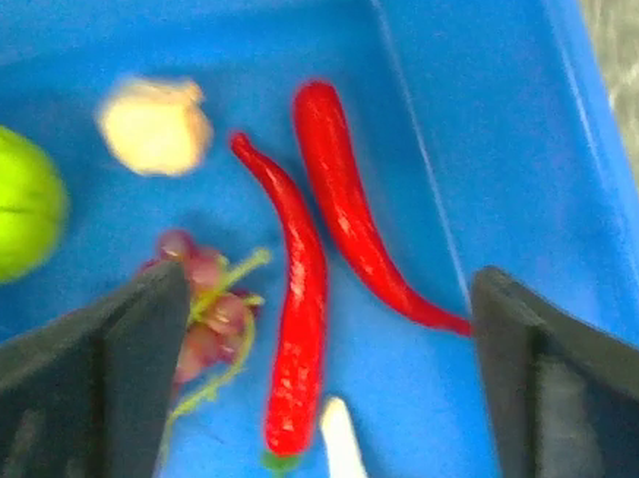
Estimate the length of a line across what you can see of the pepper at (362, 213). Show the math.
Real size ≈ 14.0 cm
Endpoints: (296, 97), (427, 327)
Apparent size = √((427 - 296)² + (327 - 97)²) = 265 px
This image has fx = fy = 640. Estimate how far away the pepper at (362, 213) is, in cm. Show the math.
Depth = focal length × real size / apparent size = 640 × 14.0 / 265 = 33.8 cm
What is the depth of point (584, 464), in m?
0.079
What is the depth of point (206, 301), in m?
0.298
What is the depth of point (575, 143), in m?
0.250
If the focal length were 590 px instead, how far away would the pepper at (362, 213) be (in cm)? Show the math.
Depth = focal length × real size / apparent size = 590 × 14.0 / 265 = 31.2 cm
